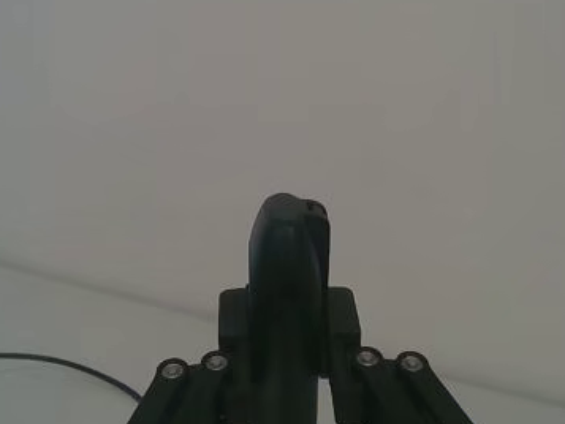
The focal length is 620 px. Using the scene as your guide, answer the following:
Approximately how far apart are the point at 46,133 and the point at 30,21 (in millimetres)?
118

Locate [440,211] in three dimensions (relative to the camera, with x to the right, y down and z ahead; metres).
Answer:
(0.130, -0.001, 0.519)

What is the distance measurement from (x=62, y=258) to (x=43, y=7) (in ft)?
0.91

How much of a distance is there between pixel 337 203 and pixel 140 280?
24.7cm

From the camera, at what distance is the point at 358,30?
0.50 metres

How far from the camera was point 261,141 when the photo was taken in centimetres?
56.2

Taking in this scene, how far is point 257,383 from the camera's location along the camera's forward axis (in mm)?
150

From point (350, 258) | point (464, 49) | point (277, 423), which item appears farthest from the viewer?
point (350, 258)

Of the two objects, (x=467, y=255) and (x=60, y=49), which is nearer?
(x=467, y=255)

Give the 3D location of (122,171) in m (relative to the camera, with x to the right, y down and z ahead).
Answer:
(-0.165, -0.042, 0.634)

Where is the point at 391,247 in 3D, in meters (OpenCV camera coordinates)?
(0.094, 0.030, 0.546)

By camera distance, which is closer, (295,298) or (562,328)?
(295,298)

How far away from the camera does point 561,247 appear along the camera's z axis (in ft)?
1.61

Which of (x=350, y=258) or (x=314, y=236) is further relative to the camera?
(x=350, y=258)

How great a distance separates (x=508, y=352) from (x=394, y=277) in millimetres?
111

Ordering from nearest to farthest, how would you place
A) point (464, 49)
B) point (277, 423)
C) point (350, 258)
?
point (277, 423), point (464, 49), point (350, 258)

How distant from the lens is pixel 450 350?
0.55 metres

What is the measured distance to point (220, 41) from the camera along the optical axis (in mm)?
547

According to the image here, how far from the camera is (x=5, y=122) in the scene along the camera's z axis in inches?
26.70

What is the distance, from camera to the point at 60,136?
0.65 meters

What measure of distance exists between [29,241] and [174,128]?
0.26 metres

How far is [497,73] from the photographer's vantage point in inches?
18.44

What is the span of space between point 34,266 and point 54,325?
173 millimetres
